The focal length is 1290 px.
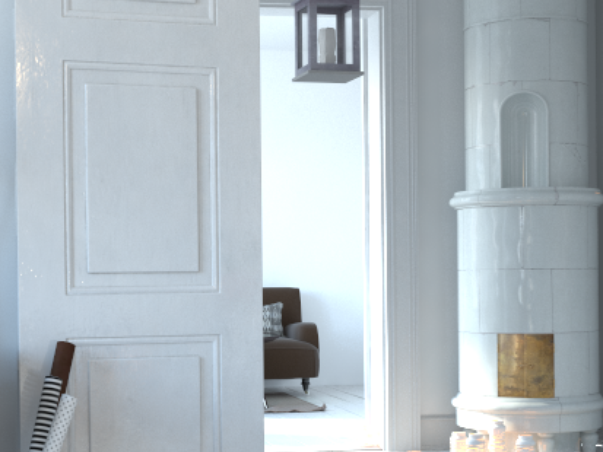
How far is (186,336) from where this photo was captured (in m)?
3.43

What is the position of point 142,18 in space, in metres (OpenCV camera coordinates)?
(-0.42, -0.55, 3.42)

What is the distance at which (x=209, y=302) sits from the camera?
11.3ft

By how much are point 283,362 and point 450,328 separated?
302cm

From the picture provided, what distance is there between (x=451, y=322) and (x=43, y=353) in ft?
12.9

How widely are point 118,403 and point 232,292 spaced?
43 centimetres

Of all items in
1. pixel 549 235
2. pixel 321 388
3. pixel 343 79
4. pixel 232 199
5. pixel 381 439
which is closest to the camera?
pixel 232 199

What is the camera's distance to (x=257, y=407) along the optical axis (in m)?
3.50

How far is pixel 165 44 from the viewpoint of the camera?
11.3 ft

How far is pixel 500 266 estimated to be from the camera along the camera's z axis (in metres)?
6.42

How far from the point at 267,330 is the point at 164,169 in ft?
22.6

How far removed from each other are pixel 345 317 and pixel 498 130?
4.59 meters

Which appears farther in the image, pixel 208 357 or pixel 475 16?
pixel 475 16

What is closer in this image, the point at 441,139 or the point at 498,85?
the point at 498,85

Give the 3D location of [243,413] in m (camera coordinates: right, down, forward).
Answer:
(-0.16, 0.51, 3.48)

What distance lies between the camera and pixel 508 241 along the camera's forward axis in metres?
6.41

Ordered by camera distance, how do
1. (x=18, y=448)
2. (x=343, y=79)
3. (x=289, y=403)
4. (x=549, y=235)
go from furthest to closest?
(x=289, y=403) → (x=549, y=235) → (x=343, y=79) → (x=18, y=448)

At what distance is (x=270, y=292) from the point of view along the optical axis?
10522 mm

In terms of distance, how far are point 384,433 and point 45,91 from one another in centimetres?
392

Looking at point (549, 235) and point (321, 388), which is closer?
point (549, 235)

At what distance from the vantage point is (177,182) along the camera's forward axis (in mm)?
3437

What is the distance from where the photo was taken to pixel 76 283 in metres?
3.33

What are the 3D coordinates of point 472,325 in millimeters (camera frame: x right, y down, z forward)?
(856, 504, 6538)
